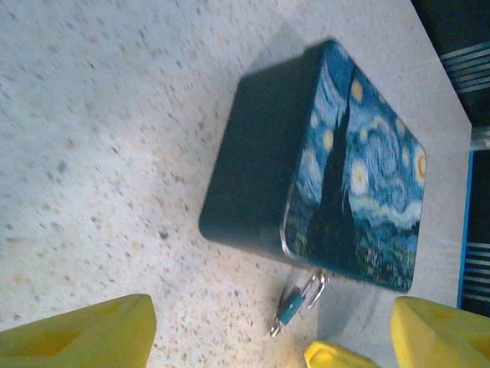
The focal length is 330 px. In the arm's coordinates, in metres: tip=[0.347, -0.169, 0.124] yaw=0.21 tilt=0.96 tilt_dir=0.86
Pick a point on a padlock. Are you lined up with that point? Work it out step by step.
Padlock: at (293, 306)
Going straight down, the gripper lands at: (111, 264)
Error right in the picture ≈ 0.128 m
Error up in the picture ≈ -0.046 m
Picture right, in the arm's axes = (cos(yaw), sin(yaw)) = (cos(0.21), sin(0.21)) = (0.978, 0.208)
Picture up, in the arm's axes = (-sin(yaw), cos(yaw)) = (-0.208, 0.978)
Move = error right × picture right + error up × picture up = 0.128 × (0.978, 0.208) + (-0.046) × (-0.208, 0.978) = (0.135, -0.018) m
Target = tip + move = (0.347, -0.169) + (0.135, -0.018) = (0.482, -0.187) m
Length of the move = √(0.135² + (-0.018)²) = 0.136 m
Lined up (within 0.02 m)? 0.136 ≥ 0.02, so no
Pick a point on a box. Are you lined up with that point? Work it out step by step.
Box: at (334, 160)
Going straight down, the gripper lands at: (111, 264)
Error right in the picture ≈ 0.092 m
Error up in the picture ≈ 0.057 m
Picture right, in the arm's axes = (cos(yaw), sin(yaw)) = (cos(0.21), sin(0.21)) = (0.978, 0.208)
Picture up, in the arm's axes = (-sin(yaw), cos(yaw)) = (-0.208, 0.978)
Move = error right × picture right + error up × picture up = 0.092 × (0.978, 0.208) + 0.057 × (-0.208, 0.978) = (0.078, 0.075) m
Target = tip + move = (0.347, -0.169) + (0.078, 0.075) = (0.425, -0.094) m
Length of the move = √(0.078² + 0.075²) = 0.108 m
Lined up (within 0.02 m)? 0.108 ≥ 0.02, so no
